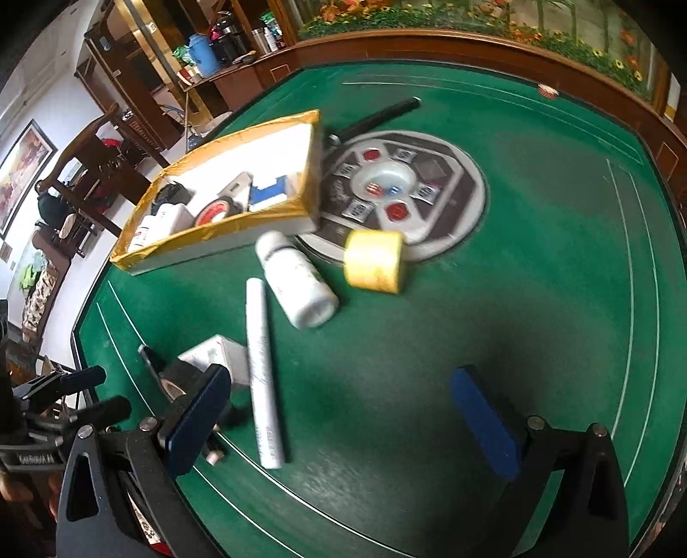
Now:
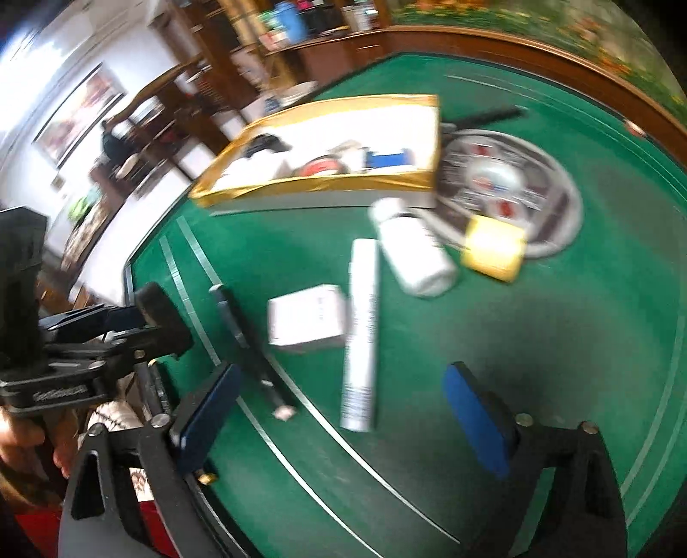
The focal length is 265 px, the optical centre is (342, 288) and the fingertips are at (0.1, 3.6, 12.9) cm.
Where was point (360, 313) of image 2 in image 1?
[255, 355]
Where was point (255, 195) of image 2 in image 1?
[162, 252]
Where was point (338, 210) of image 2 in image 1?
[234, 252]
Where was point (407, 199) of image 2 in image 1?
[283, 230]
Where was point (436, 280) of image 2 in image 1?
[324, 307]
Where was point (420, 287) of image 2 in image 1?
[301, 320]
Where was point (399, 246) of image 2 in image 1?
[279, 281]
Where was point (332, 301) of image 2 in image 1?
[220, 352]
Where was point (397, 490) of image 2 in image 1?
[332, 516]
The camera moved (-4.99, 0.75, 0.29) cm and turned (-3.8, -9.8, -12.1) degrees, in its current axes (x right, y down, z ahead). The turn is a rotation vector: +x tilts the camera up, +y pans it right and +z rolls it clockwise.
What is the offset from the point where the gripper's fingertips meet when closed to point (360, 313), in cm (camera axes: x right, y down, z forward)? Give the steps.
Match in image 1: (255, 355)
Lens distortion: too large to triangulate
Estimated depth: about 18.1 cm
Right of the camera = (x - centre x) * depth / focal length = (360 - 342) * 18.1 / 265 = 1.2 cm
Down from the camera = (y - centre y) * depth / focal length = (313 - 288) * 18.1 / 265 = 1.7 cm
Offset = (right, down, depth) - fingertips = (1.2, 1.7, 18.1) - (0.1, 3.6, 12.9) = (1.1, -1.9, 5.2) cm
If I closed now, would that point be between the fingertips? no
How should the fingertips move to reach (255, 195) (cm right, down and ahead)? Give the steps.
Match in image 1: (162, 252)
Lens distortion: too large to triangulate
Estimated depth: about 26.1 cm
Right of the camera: about -9.3 cm
Down from the camera: about -10.0 cm
Offset = (right, down, depth) - fingertips = (-9.3, -10.0, 26.1) - (0.1, 3.6, 12.9) = (-9.4, -13.6, 13.2) cm
If I closed now, would that point be between the fingertips? no
